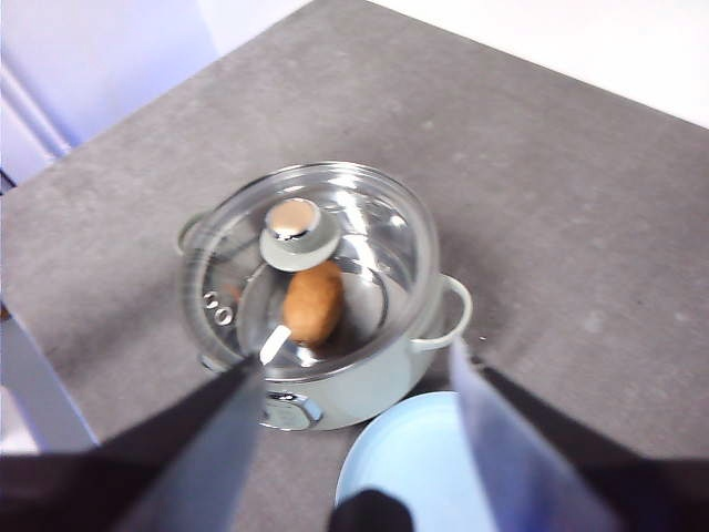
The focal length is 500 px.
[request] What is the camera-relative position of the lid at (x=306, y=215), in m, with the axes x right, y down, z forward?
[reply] (-0.046, -0.040, 0.403)
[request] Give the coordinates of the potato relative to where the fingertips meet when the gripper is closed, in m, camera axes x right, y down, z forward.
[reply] (-0.046, 0.009, 0.328)
